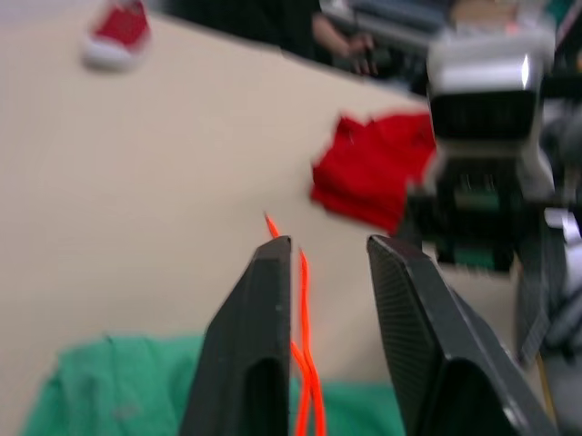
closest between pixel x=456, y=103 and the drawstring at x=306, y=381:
Pixel x=456, y=103.
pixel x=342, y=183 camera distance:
37.9 cm.
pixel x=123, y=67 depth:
50.2 cm.
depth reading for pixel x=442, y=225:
18.6 cm.
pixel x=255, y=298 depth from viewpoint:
6.8 cm.
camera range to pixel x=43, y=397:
19.4 cm.
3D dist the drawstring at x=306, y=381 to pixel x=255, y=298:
18.5 cm.
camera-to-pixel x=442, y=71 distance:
14.7 cm.
